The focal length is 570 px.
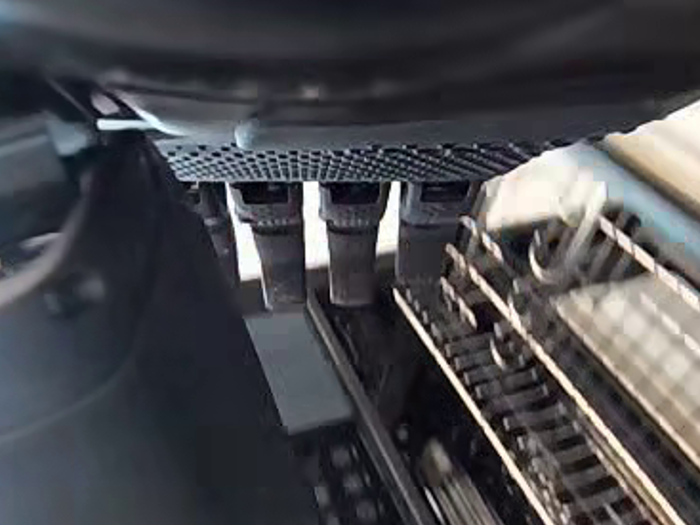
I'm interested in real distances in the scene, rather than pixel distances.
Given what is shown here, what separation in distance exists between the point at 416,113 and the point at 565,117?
0.016 metres

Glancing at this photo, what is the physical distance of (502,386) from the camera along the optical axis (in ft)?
1.805

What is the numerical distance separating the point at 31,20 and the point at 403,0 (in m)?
0.030

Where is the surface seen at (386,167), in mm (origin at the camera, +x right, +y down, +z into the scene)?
(6, -16, 96)

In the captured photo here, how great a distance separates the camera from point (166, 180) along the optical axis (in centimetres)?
6.3

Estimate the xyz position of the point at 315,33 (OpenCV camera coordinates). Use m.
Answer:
(-0.003, -0.020, 0.049)

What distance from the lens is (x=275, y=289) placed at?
17.4 centimetres

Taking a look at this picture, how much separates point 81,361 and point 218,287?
1.9cm

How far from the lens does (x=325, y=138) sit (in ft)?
0.219

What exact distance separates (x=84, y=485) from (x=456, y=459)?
514 mm

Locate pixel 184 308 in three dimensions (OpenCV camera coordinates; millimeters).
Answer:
(-18, 5, 62)

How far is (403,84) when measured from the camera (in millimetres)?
54

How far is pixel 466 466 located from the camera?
524 millimetres

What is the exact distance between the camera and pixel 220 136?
0.221 ft

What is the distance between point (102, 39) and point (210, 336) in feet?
0.110

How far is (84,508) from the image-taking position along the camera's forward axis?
0.054 m

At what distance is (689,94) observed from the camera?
2.42 inches

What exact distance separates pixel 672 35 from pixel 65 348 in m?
0.063
